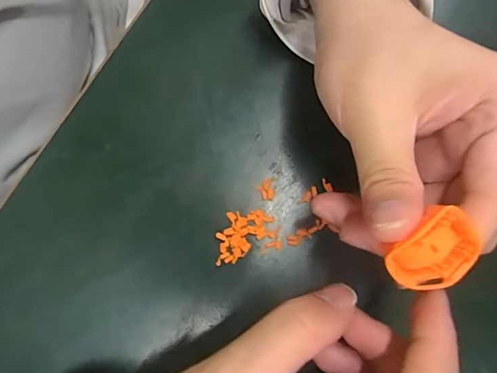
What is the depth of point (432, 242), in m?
0.13
